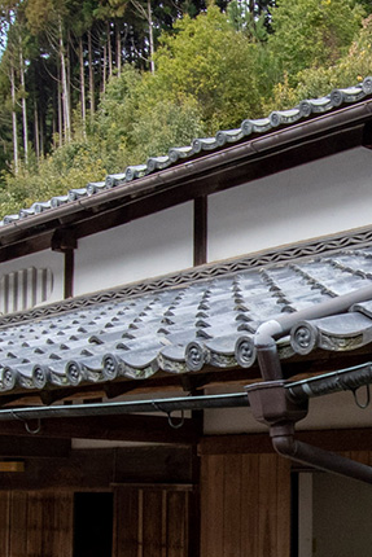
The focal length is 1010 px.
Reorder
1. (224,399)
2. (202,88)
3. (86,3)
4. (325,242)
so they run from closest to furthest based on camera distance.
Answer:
(224,399)
(325,242)
(202,88)
(86,3)

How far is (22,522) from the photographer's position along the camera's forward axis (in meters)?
10.2

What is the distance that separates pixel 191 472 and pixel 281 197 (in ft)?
7.66

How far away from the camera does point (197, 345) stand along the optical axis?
358 cm

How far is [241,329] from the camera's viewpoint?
3.90 meters

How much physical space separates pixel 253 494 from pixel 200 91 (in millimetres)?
22690

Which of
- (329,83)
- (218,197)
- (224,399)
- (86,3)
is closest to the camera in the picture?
(224,399)

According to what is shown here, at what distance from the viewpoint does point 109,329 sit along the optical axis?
565 centimetres

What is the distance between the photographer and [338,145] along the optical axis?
7.77 meters

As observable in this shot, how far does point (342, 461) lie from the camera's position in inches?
121

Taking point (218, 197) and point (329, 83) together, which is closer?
point (218, 197)

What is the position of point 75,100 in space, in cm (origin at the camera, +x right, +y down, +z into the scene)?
(-505, -822, 4764)

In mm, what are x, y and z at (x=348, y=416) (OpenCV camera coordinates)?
(1068, 911, 6544)

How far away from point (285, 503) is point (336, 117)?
9.06 ft

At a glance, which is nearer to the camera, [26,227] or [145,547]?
[145,547]

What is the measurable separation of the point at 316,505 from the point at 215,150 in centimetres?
382

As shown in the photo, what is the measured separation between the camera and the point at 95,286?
33.2 ft

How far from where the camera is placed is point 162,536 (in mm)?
8073

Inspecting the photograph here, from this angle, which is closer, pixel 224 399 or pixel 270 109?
pixel 224 399

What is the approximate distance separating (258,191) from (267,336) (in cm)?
557

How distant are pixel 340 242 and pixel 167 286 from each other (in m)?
1.77

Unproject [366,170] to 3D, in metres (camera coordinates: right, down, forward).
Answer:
(1.37, -0.82, 7.59)

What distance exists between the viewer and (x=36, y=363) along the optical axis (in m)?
4.85
